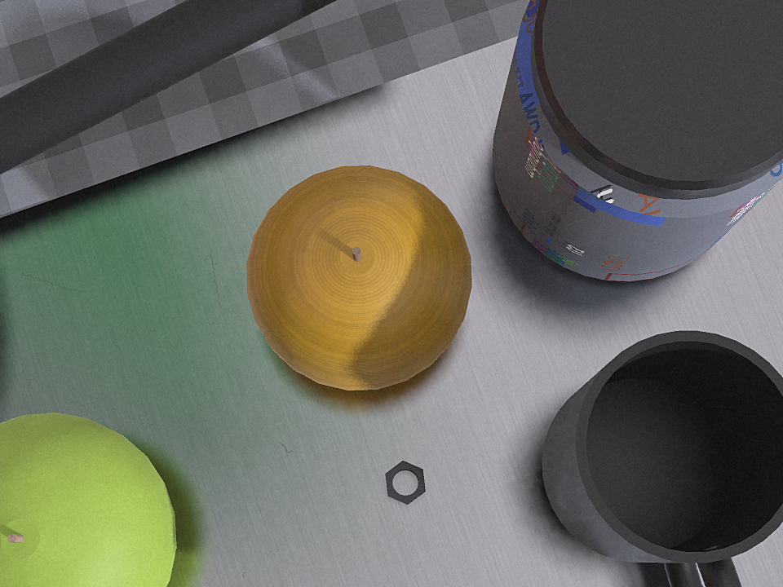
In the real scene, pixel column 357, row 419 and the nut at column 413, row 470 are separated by 2.7cm, point to point.
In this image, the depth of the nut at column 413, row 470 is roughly 51.7cm.
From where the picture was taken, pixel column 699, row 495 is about 51.8cm away.
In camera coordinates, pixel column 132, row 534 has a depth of 45.9cm.
